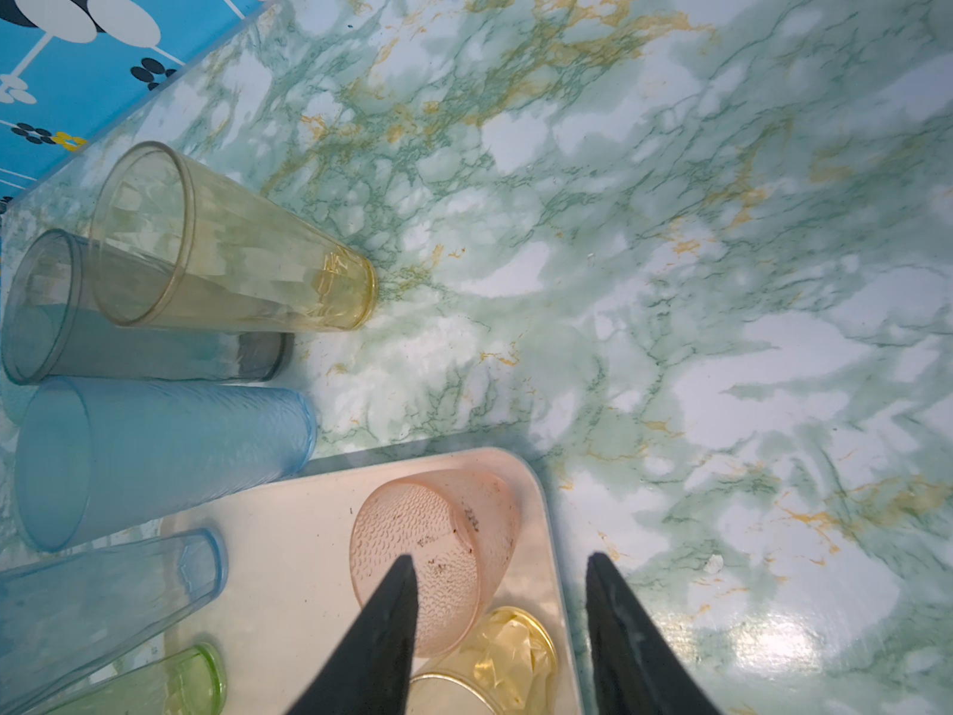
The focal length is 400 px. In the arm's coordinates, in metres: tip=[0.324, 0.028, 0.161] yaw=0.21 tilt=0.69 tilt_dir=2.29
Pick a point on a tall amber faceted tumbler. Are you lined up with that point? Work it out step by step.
Tall amber faceted tumbler: pixel (203, 257)
Going straight down, the gripper lands at: (593, 469)
Gap right in the picture ≈ -0.156 m
Gap up in the picture ≈ 0.101 m
Picture right, in the arm's axes = (cos(yaw), sin(yaw)) = (cos(0.21), sin(0.21)) = (0.978, 0.208)
Picture up, in the arm's axes = (-sin(yaw), cos(yaw)) = (-0.208, 0.978)
Move = gap right × picture right + gap up × picture up = -0.156 × (0.978, 0.208) + 0.101 × (-0.208, 0.978) = (-0.174, 0.066) m
Target = tip + move = (0.324, 0.028) + (-0.174, 0.066) = (0.150, 0.094) m
Distance to move = √((-0.174)² + 0.066²) = 0.186 m
Lined up (within 0.02 m)? 0.186 ≥ 0.02, so no
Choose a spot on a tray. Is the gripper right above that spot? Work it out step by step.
Tray: pixel (279, 619)
Going straight down, the gripper lands at: (593, 469)
Gap right in the picture ≈ -0.254 m
Gap up in the picture ≈ -0.125 m
Picture right, in the arm's axes = (cos(yaw), sin(yaw)) = (cos(0.21), sin(0.21)) = (0.978, 0.208)
Picture up, in the arm's axes = (-sin(yaw), cos(yaw)) = (-0.208, 0.978)
Move = gap right × picture right + gap up × picture up = -0.254 × (0.978, 0.208) + (-0.125) × (-0.208, 0.978) = (-0.222, -0.175) m
Target = tip + move = (0.324, 0.028) + (-0.222, -0.175) = (0.102, -0.147) m
Distance to move = √((-0.222)² + (-0.175)²) = 0.283 m
Lined up (within 0.02 m)? 0.283 ≥ 0.02, so no
